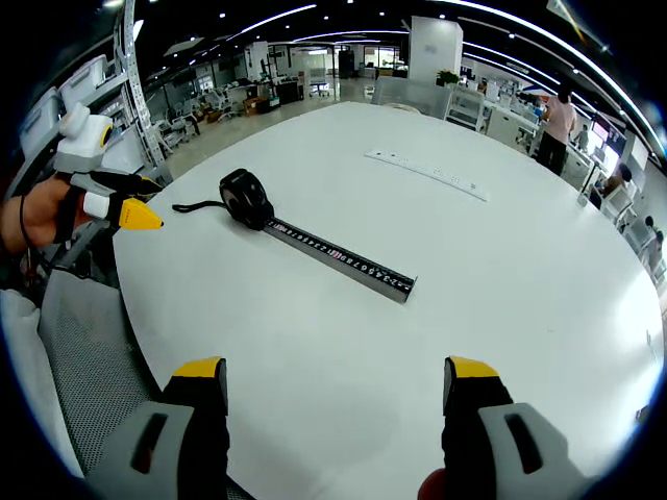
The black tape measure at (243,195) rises 0.082 meters from the table.
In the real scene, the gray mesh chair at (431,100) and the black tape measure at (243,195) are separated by 1.067 meters, point to point.
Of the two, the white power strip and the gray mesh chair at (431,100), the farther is the gray mesh chair.
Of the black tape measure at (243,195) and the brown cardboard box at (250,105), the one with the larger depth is the brown cardboard box.
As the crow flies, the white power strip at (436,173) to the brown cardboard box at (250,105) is 4.829 meters.
